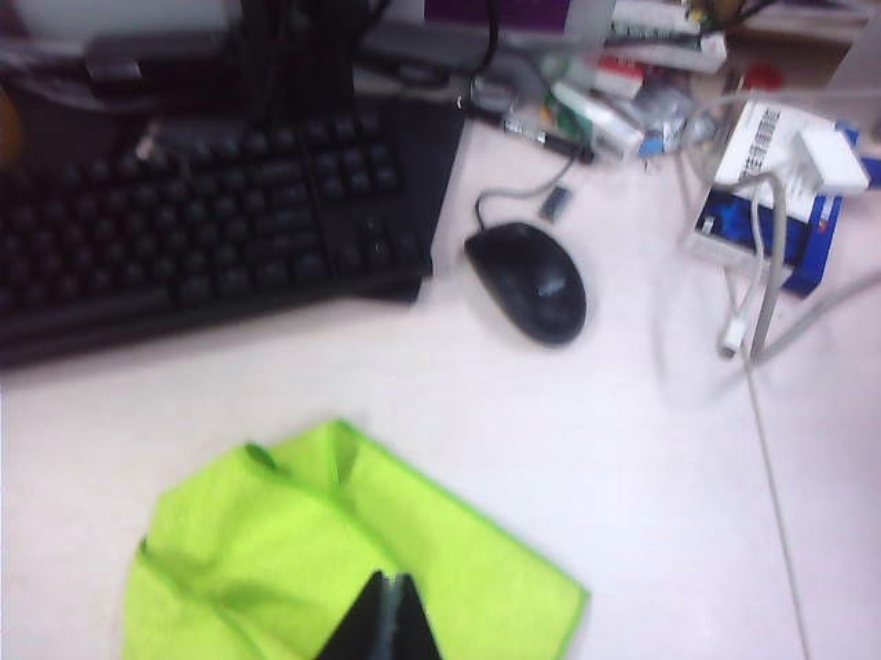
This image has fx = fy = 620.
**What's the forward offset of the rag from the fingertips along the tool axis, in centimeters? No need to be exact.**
17cm

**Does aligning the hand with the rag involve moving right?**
no

